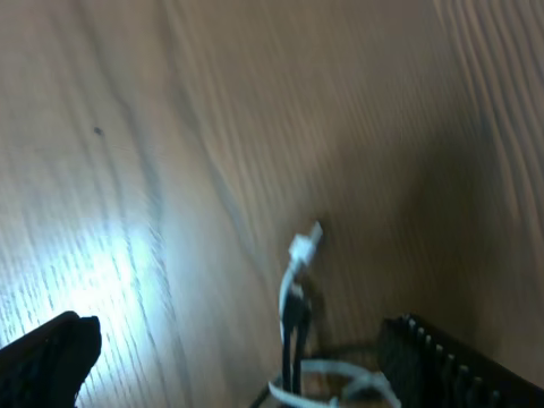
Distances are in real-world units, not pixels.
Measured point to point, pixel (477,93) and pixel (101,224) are 28.4 cm apart.
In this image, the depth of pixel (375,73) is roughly 27.0 cm.
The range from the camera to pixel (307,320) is 25.8 cm.
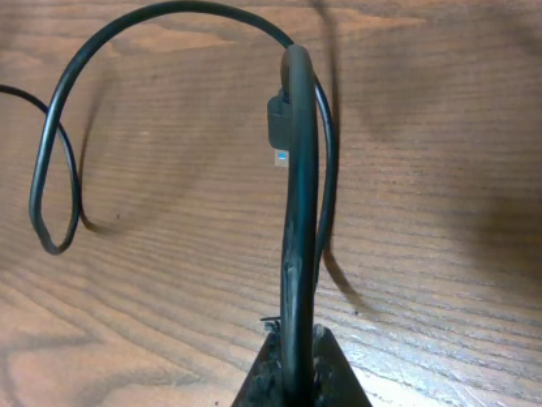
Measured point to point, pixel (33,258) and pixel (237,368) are 18.4 cm apart.
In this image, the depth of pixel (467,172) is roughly 16.4 cm.
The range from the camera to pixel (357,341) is 17.6 cm.
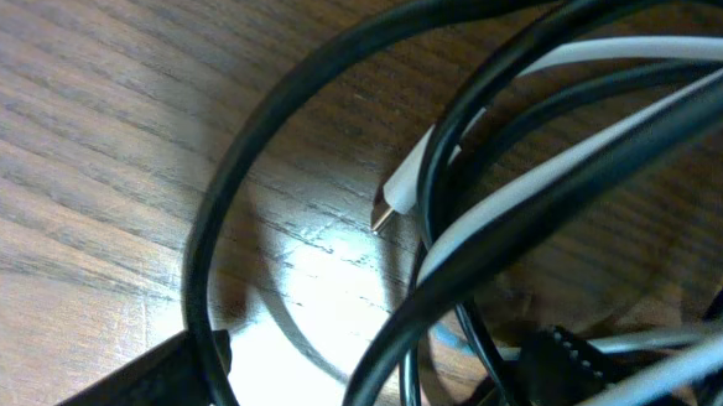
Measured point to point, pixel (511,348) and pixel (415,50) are 7.4 cm apart.
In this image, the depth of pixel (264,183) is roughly 8.5 cm.
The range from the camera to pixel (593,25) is 6.9 cm.
